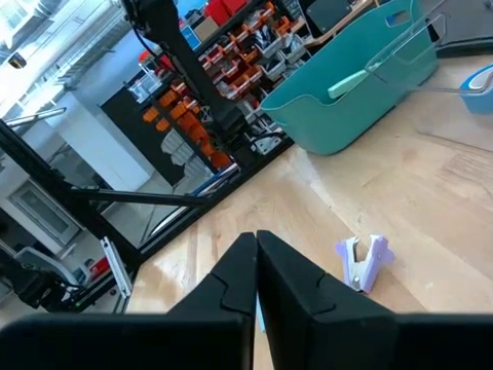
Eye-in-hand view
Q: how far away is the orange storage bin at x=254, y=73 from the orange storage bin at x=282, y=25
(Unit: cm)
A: Around 35.8 centimeters.
